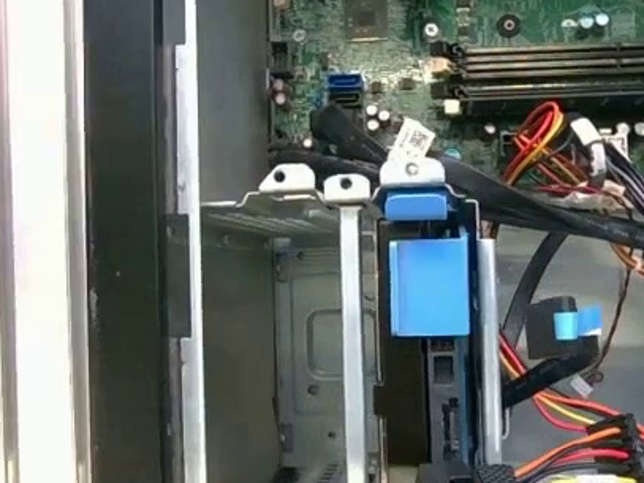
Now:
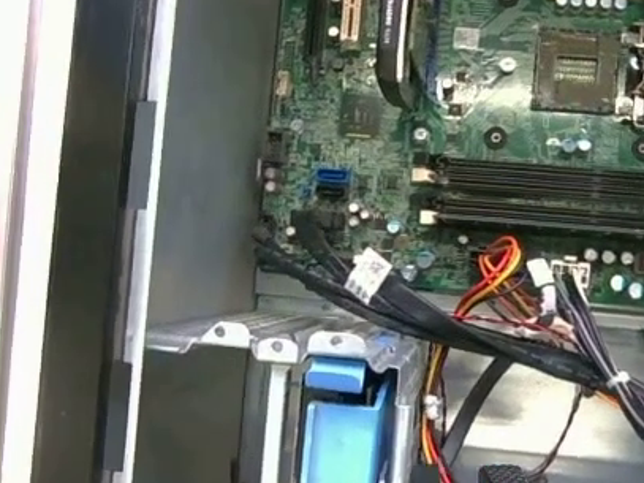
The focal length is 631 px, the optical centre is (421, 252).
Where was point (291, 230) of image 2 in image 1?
[309, 141]
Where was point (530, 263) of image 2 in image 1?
[574, 123]
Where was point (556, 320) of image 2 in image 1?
[606, 183]
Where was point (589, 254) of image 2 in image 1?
[622, 128]
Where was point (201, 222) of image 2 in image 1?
[223, 116]
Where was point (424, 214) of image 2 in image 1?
[449, 103]
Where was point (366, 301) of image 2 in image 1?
hidden
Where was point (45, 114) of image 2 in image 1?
[23, 63]
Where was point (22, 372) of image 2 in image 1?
[29, 341]
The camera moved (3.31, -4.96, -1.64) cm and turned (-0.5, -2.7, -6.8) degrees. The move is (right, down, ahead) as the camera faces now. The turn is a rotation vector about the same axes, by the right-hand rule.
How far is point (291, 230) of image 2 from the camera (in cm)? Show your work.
Match in image 1: (309, 141)
Lens distortion: small
Corrected for the turn = (309, 141) rotated by (0.5, 2.7, 6.8) degrees = (353, 125)
Shift in y = 125 − 230 = -105 px
Pixels from centre = 125 − 252 = -127 px
Depth = (focal length × move down − pixels from centre × move ahead) / shift = (631 × (-4.96) − (-127) × (-1.64)) / (-105) = (-3129.76 − 208.28) / (-105) = -3338.04 / (-105) = 31.8 cm
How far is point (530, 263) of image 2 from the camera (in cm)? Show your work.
Match in image 1: (574, 123)
Lens distortion: small
Corrected for the turn = (574, 123) rotated by (0.5, 2.7, 6.8) degrees = (621, 137)
Shift in y = 137 − 263 = -126 px
Pixels from centre = 137 − 252 = -115 px
Depth = (focal length × move down − pixels from centre × move ahead) / shift = (631 × (-4.96) − (-115) × (-1.64)) / (-126) = (-3129.76 − 188.6) / (-126) = -3318.36 / (-126) = 26.3 cm
